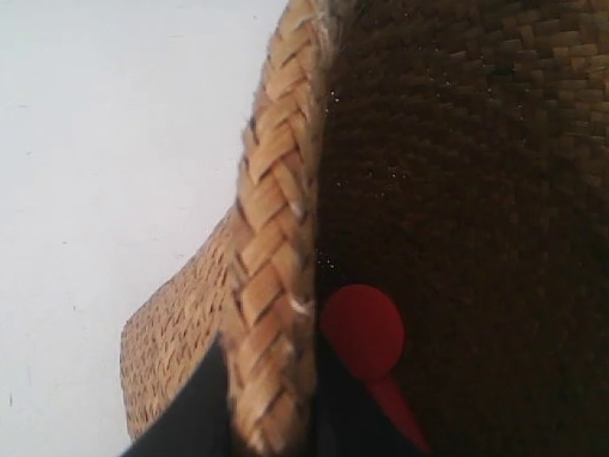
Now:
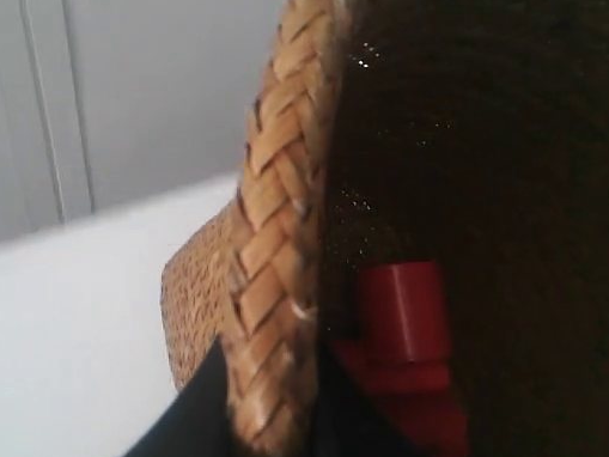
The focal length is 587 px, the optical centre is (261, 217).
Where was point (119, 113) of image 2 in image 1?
out of view
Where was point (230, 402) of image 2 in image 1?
on the gripper
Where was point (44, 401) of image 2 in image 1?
out of view
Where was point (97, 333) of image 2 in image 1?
[35, 152]
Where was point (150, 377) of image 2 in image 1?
[96, 214]
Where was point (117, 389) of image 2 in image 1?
[53, 221]
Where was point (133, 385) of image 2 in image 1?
[74, 220]
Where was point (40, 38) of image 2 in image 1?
out of view
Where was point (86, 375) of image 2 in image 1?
[15, 198]
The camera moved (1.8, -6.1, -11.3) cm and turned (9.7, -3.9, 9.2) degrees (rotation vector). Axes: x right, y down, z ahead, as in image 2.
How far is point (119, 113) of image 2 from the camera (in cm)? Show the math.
Match in image 1: out of view, so can't triangulate
Depth by eye ≈ 88.8 cm
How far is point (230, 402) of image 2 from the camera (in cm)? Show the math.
Match in image 1: it moves with the camera, so can't triangulate
Depth by eye ≈ 8.8 cm
